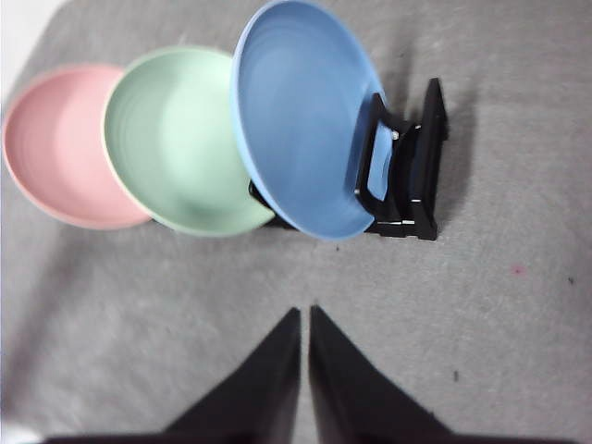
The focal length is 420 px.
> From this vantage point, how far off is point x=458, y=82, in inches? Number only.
17.1
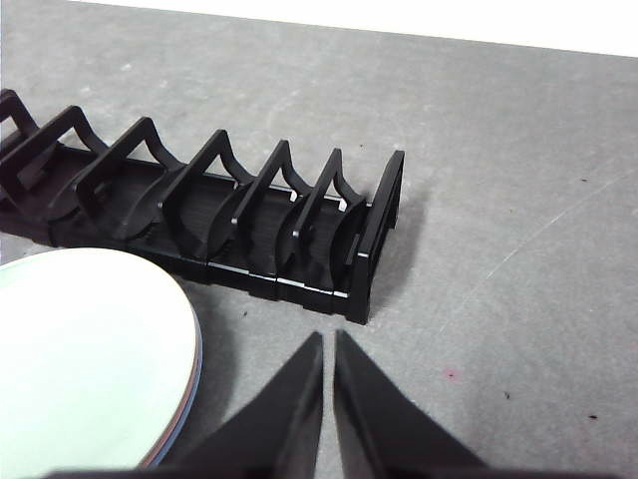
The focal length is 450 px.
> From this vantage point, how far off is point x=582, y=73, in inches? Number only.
23.2
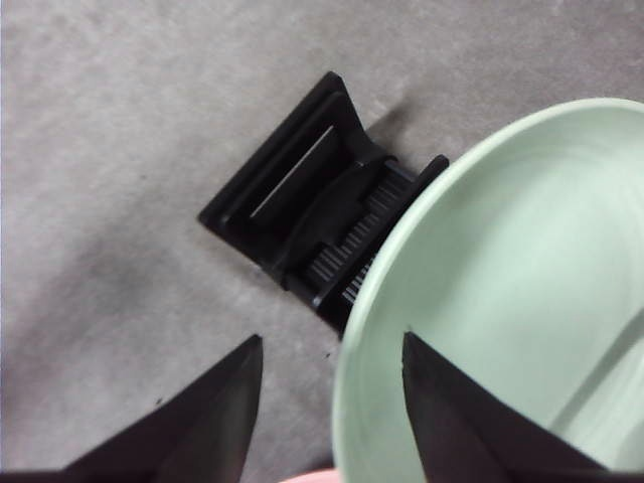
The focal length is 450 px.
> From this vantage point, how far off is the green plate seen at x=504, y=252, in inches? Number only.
7.2
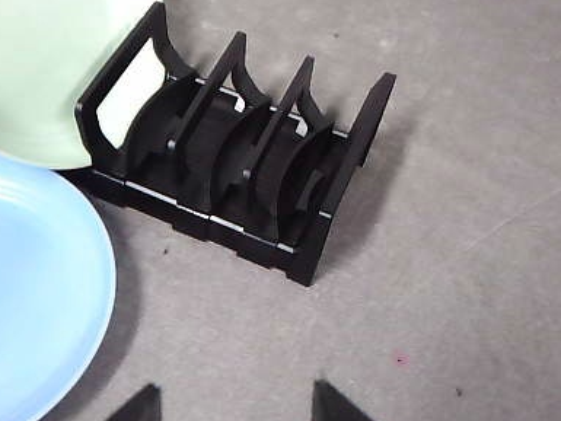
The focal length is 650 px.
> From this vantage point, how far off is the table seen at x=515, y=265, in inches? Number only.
17.3
